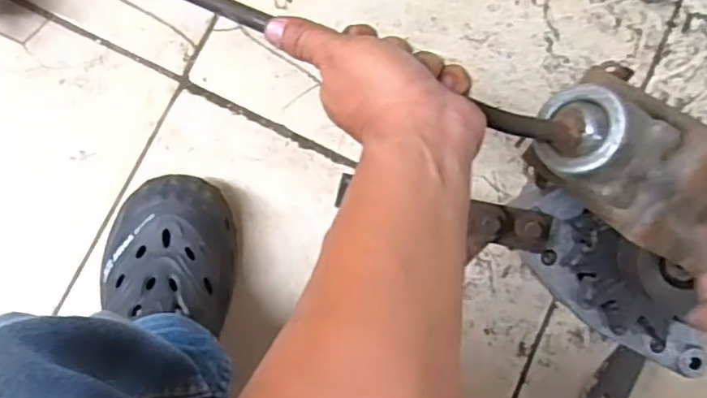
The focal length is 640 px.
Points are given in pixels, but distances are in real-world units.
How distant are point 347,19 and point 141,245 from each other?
0.960 feet

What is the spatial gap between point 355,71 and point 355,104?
0.056 feet

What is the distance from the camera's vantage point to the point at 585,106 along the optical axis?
1.326ft

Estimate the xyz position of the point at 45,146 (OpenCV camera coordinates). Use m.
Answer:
(-0.296, -0.050, 0.581)

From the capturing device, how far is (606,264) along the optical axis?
19.62 inches

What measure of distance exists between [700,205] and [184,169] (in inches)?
16.14

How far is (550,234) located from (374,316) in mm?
291

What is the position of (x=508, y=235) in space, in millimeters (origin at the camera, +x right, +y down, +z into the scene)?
(111, 25, 499)

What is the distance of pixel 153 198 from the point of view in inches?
21.31

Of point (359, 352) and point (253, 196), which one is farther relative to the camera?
point (253, 196)

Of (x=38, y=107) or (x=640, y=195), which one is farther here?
(x=38, y=107)

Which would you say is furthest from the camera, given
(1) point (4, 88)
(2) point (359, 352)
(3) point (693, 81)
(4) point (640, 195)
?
(3) point (693, 81)

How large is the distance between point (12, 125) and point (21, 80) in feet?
0.147

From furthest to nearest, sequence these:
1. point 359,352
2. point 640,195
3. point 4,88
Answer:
point 4,88, point 640,195, point 359,352

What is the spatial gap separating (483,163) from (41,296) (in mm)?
434

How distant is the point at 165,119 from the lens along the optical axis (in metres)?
0.601

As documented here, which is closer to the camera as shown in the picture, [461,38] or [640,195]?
[640,195]

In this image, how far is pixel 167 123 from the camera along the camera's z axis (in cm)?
60.1

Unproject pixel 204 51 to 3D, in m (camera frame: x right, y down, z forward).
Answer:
(-0.146, -0.145, 0.605)

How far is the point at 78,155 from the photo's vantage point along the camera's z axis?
23.01 inches

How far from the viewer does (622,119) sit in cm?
39.0

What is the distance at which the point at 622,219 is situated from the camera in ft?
1.423

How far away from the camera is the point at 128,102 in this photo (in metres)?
0.598
